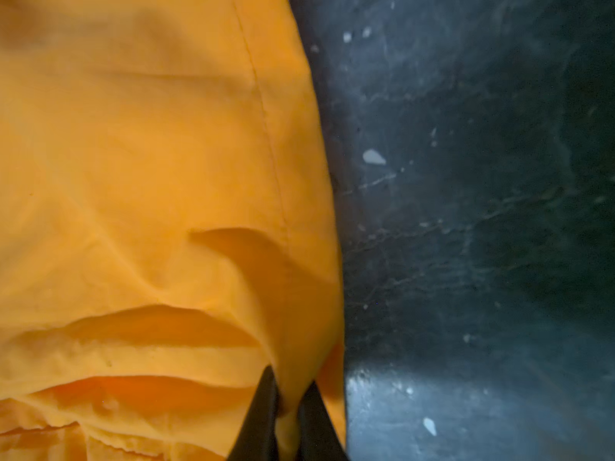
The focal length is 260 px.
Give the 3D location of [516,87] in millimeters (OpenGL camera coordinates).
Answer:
(71, 46, -95)

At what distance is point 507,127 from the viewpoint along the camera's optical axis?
0.316ft

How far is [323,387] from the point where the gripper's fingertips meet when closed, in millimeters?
25

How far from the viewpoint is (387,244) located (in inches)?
4.28

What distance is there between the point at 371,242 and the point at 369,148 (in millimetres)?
36

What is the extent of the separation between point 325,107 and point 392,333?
0.093 metres

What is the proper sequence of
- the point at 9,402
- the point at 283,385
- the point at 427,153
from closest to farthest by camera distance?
the point at 283,385, the point at 427,153, the point at 9,402

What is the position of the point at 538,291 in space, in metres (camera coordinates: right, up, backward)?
(0.081, -0.020, -0.098)

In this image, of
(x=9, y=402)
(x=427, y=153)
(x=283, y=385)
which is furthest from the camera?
(x=9, y=402)

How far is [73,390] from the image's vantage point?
5.41 inches

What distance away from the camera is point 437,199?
0.339 ft

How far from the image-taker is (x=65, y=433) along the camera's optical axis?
5.79 inches

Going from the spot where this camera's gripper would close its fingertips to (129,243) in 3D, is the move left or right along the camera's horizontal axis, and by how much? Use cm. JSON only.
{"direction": "left", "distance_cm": 7.3}

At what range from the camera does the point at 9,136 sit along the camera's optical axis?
0.122 meters

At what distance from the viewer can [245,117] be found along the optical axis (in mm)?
106

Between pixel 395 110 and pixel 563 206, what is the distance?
64mm

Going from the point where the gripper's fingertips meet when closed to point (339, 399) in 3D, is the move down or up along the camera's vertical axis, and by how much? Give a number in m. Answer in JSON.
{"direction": "down", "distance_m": 0.020}

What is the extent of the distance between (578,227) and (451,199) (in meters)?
0.039

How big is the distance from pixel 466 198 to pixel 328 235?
0.053 meters

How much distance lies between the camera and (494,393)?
104mm

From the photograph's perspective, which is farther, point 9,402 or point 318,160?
point 9,402

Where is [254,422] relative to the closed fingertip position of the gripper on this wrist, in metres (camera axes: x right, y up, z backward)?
(-0.006, 0.002, 0.025)

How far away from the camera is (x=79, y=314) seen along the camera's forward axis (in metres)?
0.132

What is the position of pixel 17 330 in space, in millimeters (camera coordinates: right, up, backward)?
(-178, -57, -144)

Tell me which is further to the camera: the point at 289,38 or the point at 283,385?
the point at 289,38

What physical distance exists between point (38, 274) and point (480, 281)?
0.717ft
